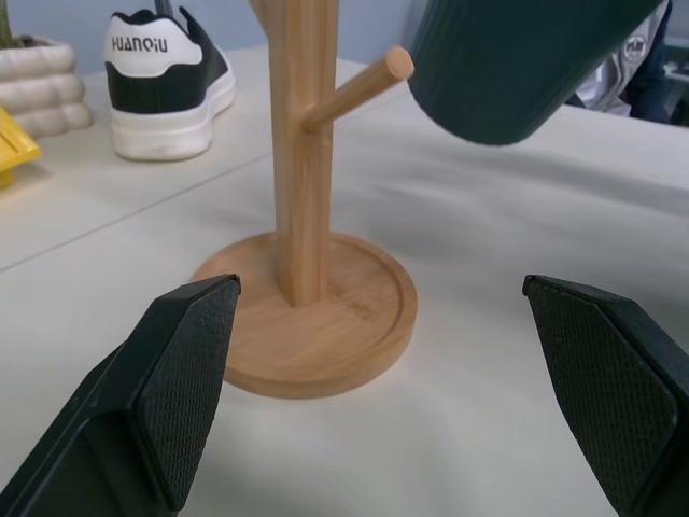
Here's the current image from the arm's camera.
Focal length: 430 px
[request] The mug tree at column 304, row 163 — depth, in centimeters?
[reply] It's 18.3 cm away.
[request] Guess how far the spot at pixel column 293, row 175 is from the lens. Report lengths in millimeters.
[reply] Approximately 186 mm.
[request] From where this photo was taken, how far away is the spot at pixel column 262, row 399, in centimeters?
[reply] It's roughly 19.9 cm from the lens.
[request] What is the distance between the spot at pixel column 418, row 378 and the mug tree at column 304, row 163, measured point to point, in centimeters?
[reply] Just about 12.0 cm.
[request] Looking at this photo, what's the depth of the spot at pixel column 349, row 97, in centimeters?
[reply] Around 13.8 cm.
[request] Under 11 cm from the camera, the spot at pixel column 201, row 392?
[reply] Yes.
